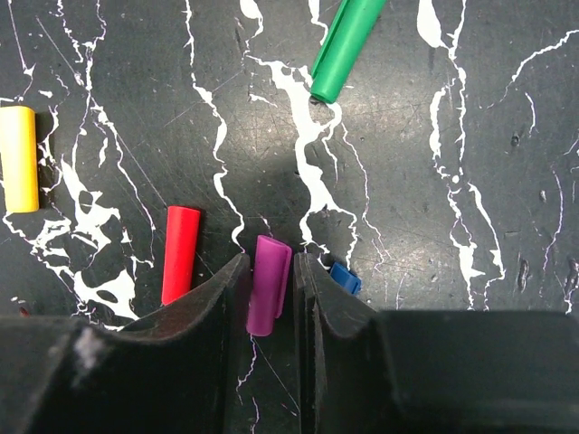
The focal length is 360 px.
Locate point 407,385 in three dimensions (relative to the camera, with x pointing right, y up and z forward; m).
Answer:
(0.010, -0.014, 0.030)

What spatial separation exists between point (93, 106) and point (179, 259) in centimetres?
7.2

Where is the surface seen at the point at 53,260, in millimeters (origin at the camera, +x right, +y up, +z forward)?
(-104, -18, 155)

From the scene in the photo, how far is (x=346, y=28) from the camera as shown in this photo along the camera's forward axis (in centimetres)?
12.8

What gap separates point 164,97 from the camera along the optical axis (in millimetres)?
143

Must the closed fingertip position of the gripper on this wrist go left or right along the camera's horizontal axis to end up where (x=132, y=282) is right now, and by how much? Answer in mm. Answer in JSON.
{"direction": "left", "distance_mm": 61}

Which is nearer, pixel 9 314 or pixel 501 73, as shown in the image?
pixel 501 73

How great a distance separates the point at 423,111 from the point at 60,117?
0.149 meters

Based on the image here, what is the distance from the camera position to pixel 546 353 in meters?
0.032

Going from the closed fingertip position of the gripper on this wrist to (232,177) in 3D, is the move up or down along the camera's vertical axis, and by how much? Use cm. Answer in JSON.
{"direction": "up", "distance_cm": 3.4}

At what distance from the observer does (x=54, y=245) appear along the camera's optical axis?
154 mm

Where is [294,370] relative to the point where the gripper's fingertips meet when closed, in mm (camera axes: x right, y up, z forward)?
(10, -51, 12)

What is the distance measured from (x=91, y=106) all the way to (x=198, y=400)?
131 millimetres

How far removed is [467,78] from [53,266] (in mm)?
191

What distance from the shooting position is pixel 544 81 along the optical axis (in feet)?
0.456

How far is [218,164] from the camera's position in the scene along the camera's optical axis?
147mm

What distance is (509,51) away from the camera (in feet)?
0.451

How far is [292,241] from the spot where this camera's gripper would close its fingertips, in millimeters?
12

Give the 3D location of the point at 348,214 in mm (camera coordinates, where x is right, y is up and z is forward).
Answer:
(24, 2, 149)

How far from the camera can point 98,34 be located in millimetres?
140

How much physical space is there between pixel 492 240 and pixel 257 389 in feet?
0.403

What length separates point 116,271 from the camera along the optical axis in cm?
15.5

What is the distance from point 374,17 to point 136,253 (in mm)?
134
